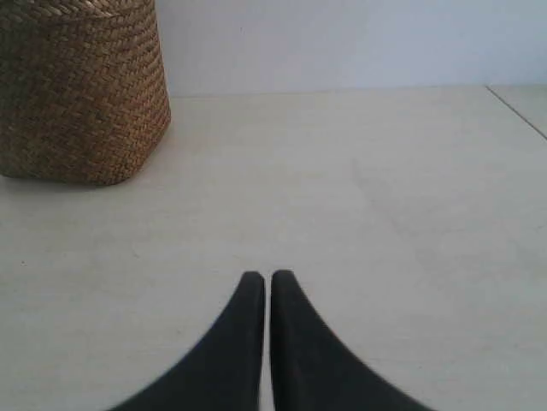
[request] Is the basket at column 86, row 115 on the gripper's right or left side?
[reply] left
[request] Measured only along the gripper's pointing direction, how far away from the fingertips is the basket?
[reply] around 311 mm
